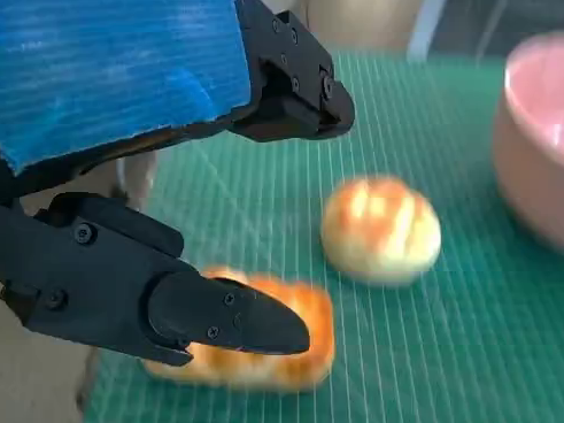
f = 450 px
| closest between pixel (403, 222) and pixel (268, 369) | Pixel (268, 369) |
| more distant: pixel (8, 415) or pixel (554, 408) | Pixel (8, 415) |
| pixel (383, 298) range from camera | 30 centimetres |
